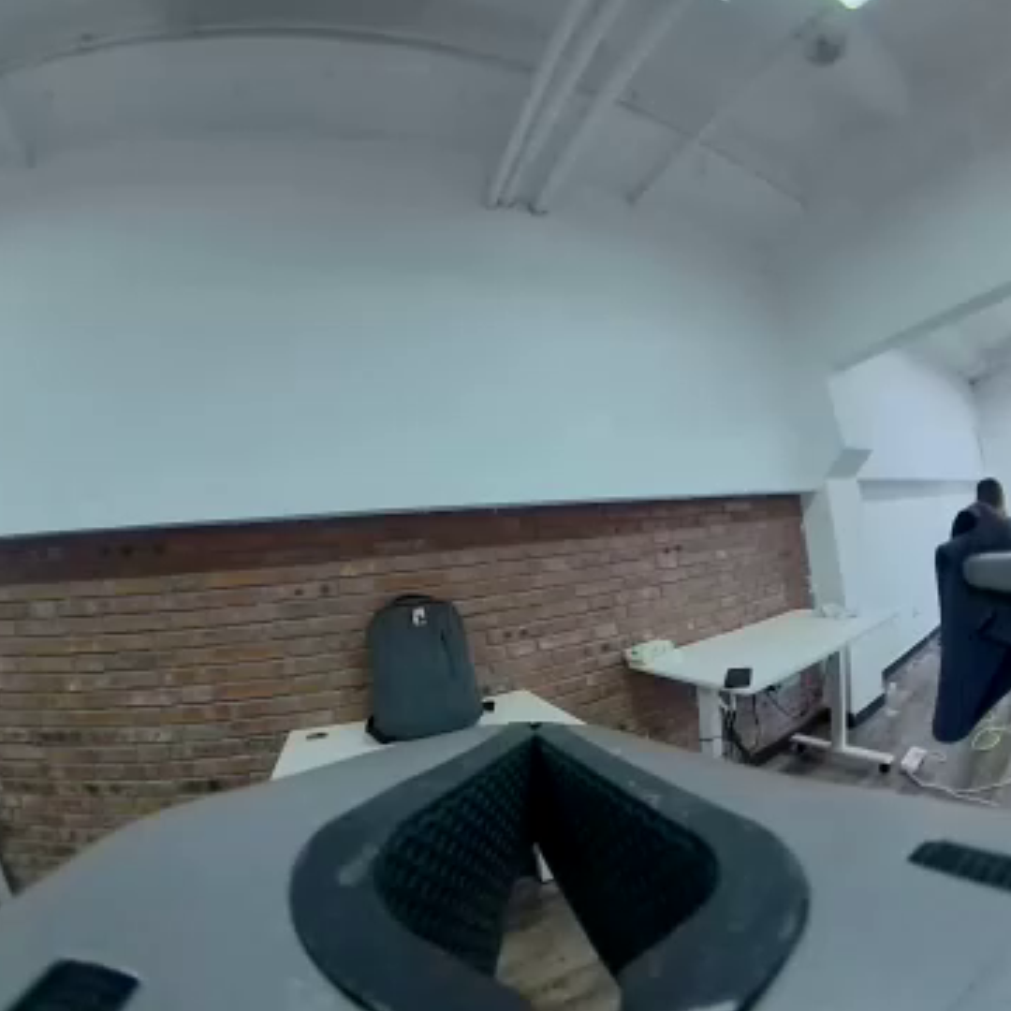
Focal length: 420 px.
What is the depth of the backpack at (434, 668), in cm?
117.3
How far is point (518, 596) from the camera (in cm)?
150.5
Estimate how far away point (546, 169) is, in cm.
149.0
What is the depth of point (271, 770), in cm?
109.9
